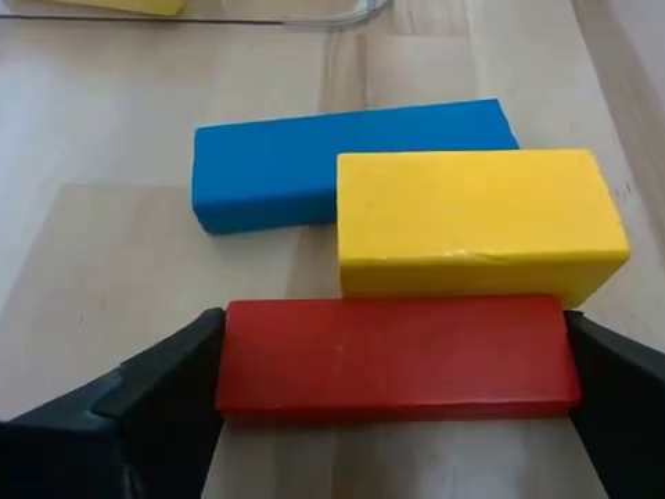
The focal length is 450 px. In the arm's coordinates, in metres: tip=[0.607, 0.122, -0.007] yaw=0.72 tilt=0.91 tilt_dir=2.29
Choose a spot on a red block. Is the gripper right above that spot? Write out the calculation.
Red block: at (391, 358)
Going straight down, the gripper lands at: (398, 332)
Offset right in the picture ≈ -0.003 m
Offset up in the picture ≈ -0.012 m
Picture right, in the arm's axes = (cos(yaw), sin(yaw)) = (cos(0.72), sin(0.72)) = (0.752, 0.659)
Picture up, in the arm's axes = (-sin(yaw), cos(yaw)) = (-0.659, 0.752)
Move = offset right × picture right + offset up × picture up = -0.003 × (0.752, 0.659) + (-0.012) × (-0.659, 0.752) = (0.006, -0.011) m
Goal = tip + move = (0.607, 0.122) + (0.006, -0.011) = (0.613, 0.111) m
Length of the move = √(0.006² + (-0.011)²) = 0.013 m
Lined up (within 0.02 m)? 0.013 < 0.02, so yes
